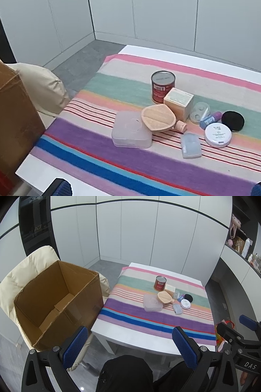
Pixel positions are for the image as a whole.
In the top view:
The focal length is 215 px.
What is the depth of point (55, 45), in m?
1.380
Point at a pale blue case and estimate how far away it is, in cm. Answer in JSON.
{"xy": [191, 145], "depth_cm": 41.5}
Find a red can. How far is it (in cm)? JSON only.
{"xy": [163, 87], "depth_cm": 47.3}
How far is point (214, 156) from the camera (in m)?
0.413
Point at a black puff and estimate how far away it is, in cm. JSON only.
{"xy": [233, 121], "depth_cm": 46.0}
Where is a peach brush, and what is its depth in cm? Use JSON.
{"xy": [159, 118], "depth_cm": 42.3}
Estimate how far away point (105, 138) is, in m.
0.447
